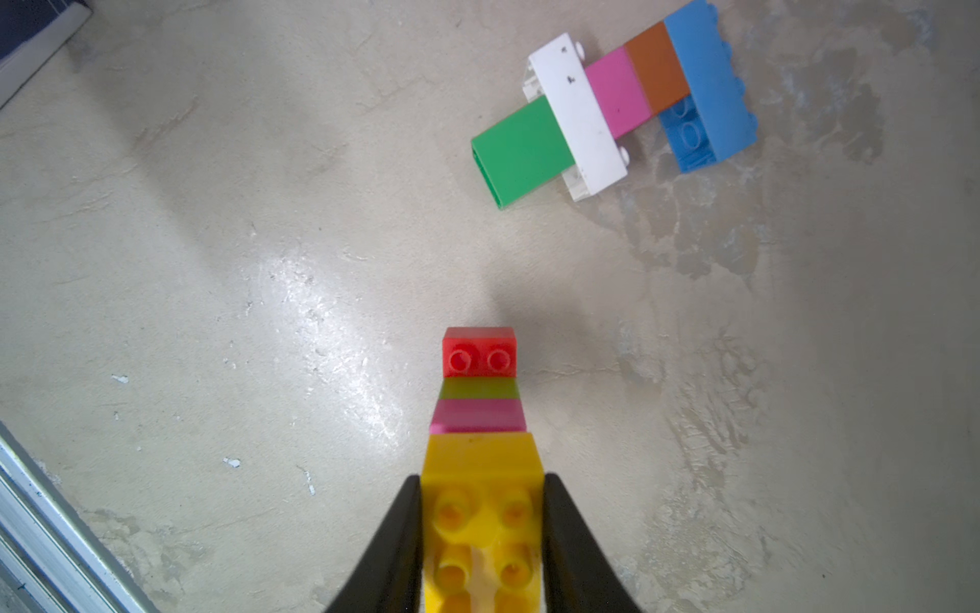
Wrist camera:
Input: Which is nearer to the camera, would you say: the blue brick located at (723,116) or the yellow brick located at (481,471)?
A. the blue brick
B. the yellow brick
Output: B
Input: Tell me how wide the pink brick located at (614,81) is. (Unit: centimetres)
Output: 2.0 cm
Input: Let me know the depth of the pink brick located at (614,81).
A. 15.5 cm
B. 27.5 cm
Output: A
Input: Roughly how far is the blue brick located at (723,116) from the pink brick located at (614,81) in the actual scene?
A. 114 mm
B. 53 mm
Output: B
